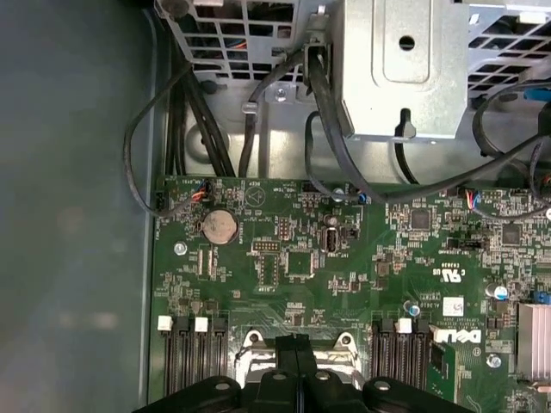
sensor-to-point at [175, 150] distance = 8.7 inches
the point at [276, 22]/the point at [223, 309] closer to camera = the point at [276, 22]
the point at [463, 117] distance from lens = 8.9 inches
